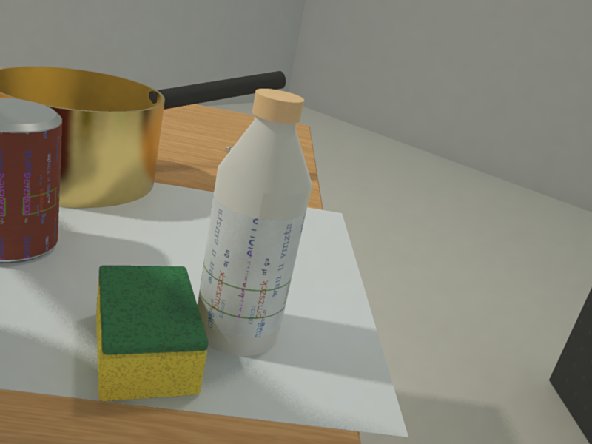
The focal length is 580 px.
> Depth-wise, how much farther is the point at 92,131 than the bottle at pixel 255,229?
I'd say 16.6 cm.
> Depth-wise, how much farther is the pot at pixel 113,140 than the sponge at pixel 148,333?
I'd say 20.4 cm.
> Depth-wise, how much farther is the point at 44,98 than the point at 268,246?
I'd say 28.0 cm.
> Depth-wise, how much farther is the point at 49,234 than the point at 276,118?
I'd say 11.1 cm.
> Depth to the point at 434,284, please.
The point at 434,284 sits about 220.7 cm away.
> What distance separates the point at 457,259 from the camera?
It's 246.8 cm away.
